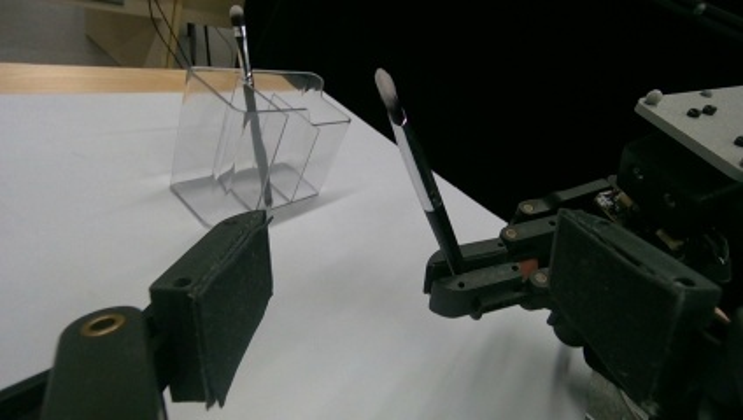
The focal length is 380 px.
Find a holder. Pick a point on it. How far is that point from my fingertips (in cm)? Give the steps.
Where the fingertips would meet: pixel (404, 235), depth ≈ 11.4 cm
Holder: pixel (261, 135), depth ≈ 26.0 cm
Ahead = object depth - fingertip depth = 26.0 - 11.4 = 14.6 cm
Right of the fingertips ≈ -8.5 cm
Down from the fingertips ≈ -5.8 cm
Straight-line distance = √(ahead² + right² + down²) = √(14.6² + (-8.5)² + (-5.8)²) = 17.9 cm
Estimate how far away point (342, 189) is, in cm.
40.8
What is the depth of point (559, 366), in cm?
32.4
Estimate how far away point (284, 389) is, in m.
0.214
